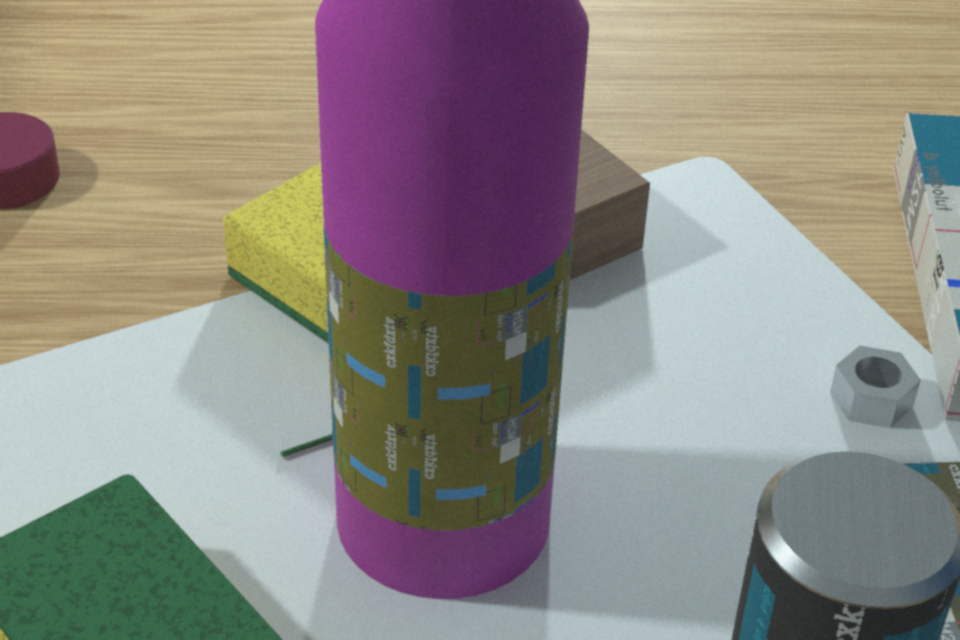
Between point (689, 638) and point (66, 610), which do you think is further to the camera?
point (689, 638)

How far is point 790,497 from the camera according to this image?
53.0cm

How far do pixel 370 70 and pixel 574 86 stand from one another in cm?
6.6

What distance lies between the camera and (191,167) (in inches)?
34.14

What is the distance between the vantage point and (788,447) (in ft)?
2.36

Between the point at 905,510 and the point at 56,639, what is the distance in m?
0.29

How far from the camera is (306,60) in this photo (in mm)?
949

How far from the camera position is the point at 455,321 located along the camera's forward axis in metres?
0.56

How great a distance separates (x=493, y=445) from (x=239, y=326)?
210 mm

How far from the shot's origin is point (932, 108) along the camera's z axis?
928mm

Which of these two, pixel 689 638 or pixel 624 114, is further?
pixel 624 114

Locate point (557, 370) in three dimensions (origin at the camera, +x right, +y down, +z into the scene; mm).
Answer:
(28, 19, 609)

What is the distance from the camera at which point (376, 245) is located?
54.5 centimetres

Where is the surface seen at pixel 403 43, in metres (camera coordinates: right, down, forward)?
(-0.023, -0.083, 0.499)

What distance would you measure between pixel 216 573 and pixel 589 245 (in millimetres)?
273

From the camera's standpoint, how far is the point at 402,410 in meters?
0.59

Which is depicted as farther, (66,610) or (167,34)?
(167,34)
